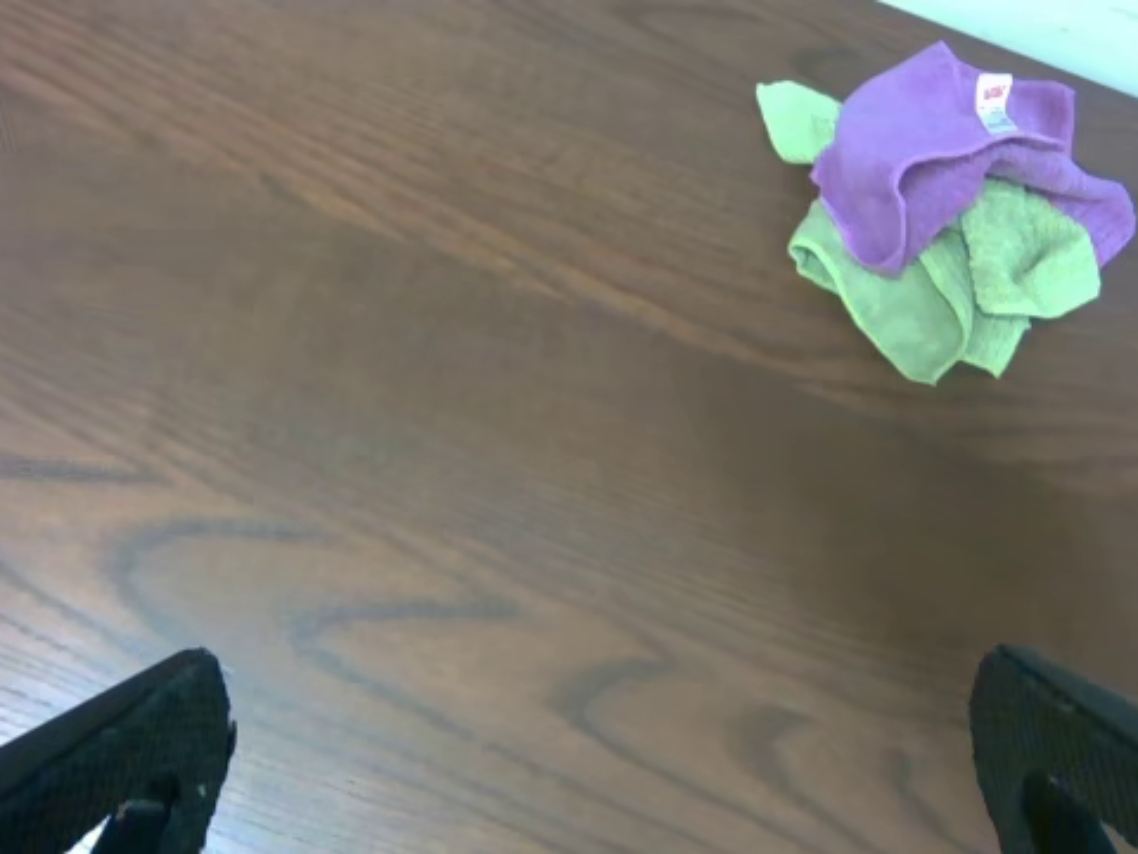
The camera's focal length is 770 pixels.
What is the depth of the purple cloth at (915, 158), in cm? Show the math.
Real span ≈ 14.9 cm
Opposite edges: (816, 164), (1069, 150)
Apparent span = √((1069 - 816)² + (164 - 150)²) = 253 px
Distance from the camera = focal length × real span / apparent span = 770 × 14.9 / 253 = 45.3 cm
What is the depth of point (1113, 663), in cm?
43.1
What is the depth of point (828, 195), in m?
0.489
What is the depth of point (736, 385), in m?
0.459
